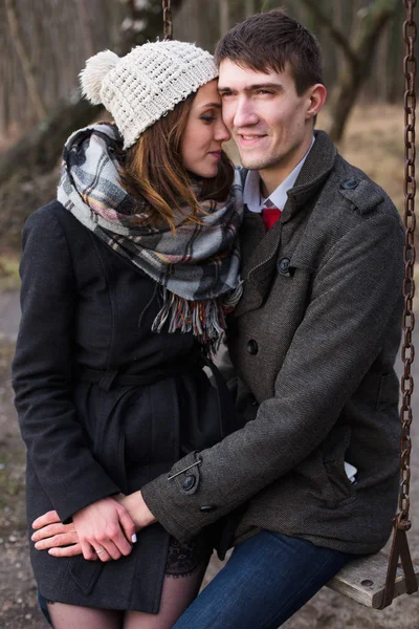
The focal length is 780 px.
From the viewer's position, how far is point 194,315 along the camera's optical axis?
7.21 feet

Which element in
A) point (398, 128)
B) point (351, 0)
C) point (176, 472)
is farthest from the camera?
point (351, 0)

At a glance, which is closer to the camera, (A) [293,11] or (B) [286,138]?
(B) [286,138]

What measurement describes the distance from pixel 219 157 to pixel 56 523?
44.7 inches

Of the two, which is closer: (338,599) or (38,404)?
(38,404)

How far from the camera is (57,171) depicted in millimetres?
10125

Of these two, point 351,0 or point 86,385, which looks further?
point 351,0

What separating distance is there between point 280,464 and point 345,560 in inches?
14.6

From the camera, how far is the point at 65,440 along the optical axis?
211 centimetres

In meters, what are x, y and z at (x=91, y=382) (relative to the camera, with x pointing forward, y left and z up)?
(2.22, 0.34, -0.19)

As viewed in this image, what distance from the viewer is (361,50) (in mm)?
9219

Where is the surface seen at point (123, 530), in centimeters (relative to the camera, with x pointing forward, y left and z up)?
(210, 23, -58)

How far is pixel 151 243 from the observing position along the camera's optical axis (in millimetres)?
2117

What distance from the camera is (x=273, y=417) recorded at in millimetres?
2035

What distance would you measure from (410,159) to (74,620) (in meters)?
1.52

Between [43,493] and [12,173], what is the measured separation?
7613mm

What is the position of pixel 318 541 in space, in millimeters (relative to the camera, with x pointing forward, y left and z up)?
(2074, -292, -605)

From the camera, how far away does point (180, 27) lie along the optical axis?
70.4ft

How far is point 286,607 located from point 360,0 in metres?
17.4

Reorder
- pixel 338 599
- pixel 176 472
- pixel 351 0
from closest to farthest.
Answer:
pixel 176 472
pixel 338 599
pixel 351 0

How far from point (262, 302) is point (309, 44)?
73 centimetres

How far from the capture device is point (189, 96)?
2.17 m

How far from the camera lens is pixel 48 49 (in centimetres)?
2028
